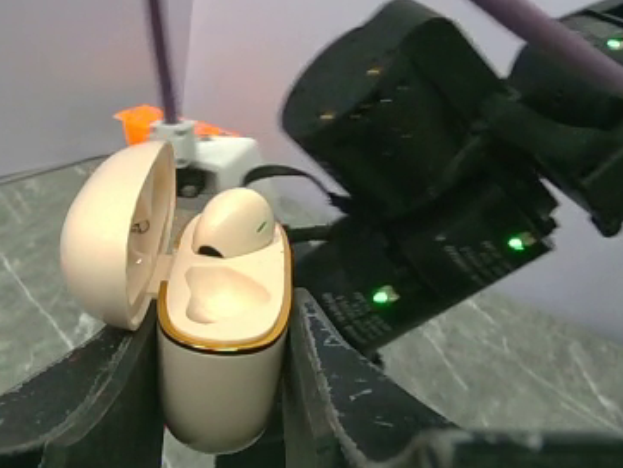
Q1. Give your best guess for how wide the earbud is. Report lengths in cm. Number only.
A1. 1.5

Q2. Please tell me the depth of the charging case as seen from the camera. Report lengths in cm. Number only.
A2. 11.4

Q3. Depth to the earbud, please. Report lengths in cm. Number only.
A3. 12.8

